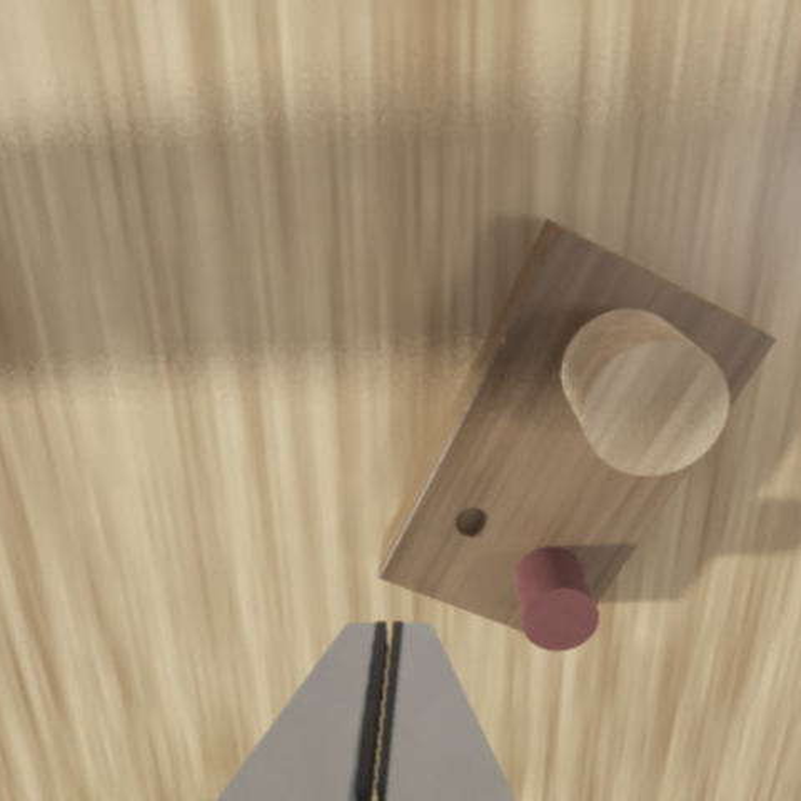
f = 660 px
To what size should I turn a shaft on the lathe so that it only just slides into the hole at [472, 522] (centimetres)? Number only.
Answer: 0.9
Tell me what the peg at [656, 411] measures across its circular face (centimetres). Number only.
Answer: 2.8
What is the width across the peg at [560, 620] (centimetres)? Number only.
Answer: 1.8
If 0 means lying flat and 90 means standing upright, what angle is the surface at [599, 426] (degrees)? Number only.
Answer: 0
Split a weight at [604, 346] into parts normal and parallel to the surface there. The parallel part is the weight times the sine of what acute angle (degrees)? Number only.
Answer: 90
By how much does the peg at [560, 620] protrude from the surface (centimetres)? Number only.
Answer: 1.7
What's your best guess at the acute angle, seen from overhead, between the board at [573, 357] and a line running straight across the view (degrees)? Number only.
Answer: 66
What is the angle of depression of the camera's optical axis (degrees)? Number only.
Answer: 68
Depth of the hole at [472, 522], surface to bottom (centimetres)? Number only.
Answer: 0.4
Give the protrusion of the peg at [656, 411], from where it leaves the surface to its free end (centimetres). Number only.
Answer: 2.5
